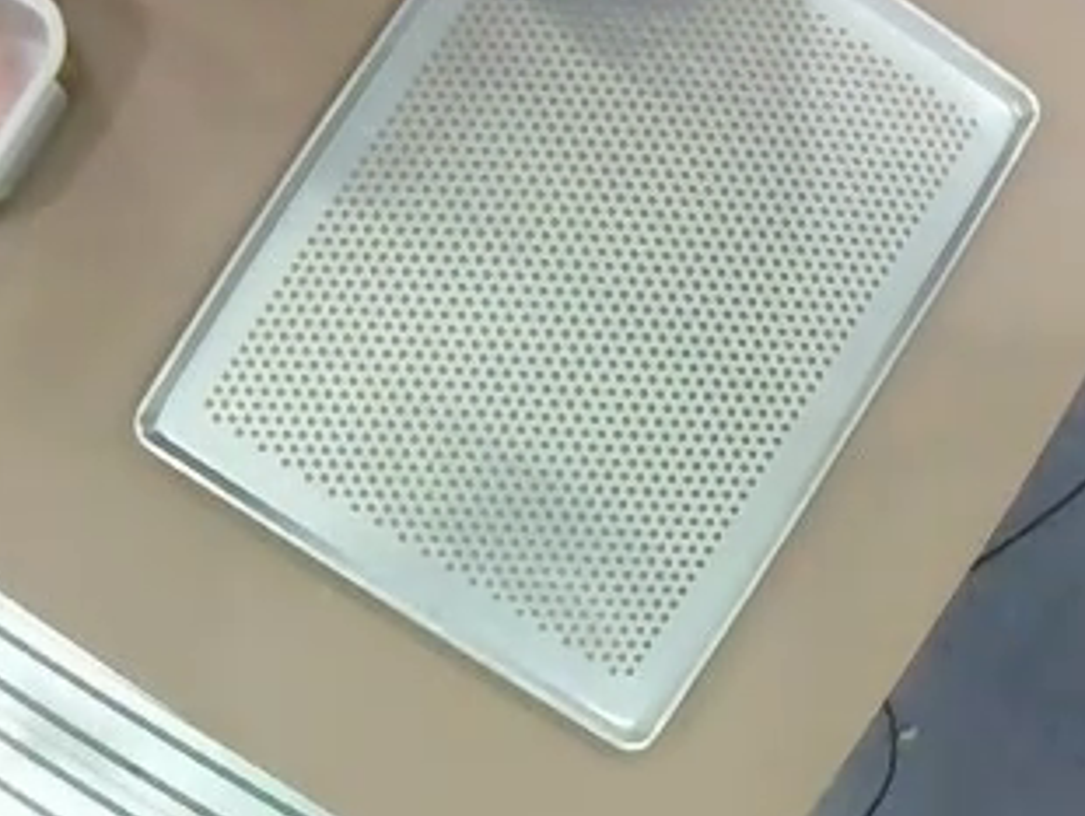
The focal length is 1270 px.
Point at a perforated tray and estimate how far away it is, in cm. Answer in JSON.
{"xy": [537, 355], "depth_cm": 62.6}
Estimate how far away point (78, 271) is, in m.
0.62
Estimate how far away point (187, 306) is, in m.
0.62
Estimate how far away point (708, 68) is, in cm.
62.0
